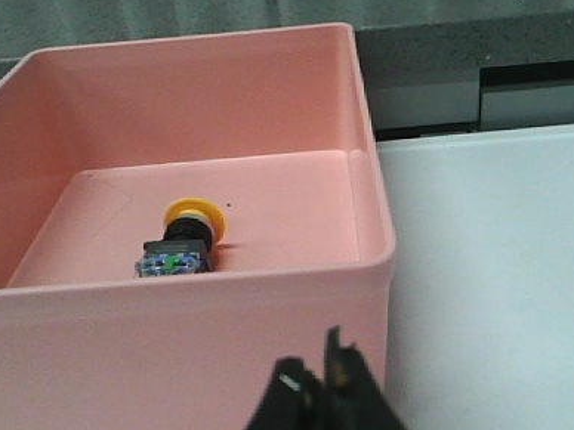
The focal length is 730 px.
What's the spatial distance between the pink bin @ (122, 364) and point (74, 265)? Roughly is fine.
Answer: 19 cm
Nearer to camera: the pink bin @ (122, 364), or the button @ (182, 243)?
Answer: the pink bin
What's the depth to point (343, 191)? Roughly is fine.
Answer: 52 cm
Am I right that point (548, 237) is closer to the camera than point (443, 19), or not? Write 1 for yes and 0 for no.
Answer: 1
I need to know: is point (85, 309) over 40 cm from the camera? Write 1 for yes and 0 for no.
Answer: 0
